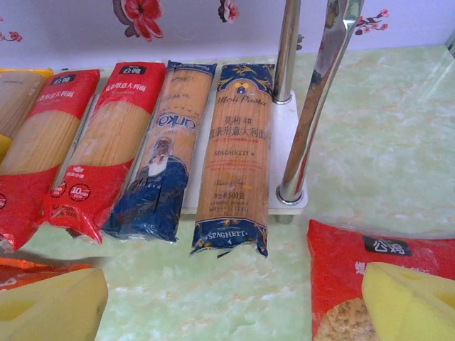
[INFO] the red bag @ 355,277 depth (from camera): 11 inches
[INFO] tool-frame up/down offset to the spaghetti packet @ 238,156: down: 2 inches
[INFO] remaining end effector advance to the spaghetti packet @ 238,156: 9 inches
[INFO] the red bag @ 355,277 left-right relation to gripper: right
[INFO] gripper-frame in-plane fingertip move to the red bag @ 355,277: right: 5 inches and down: 6 inches
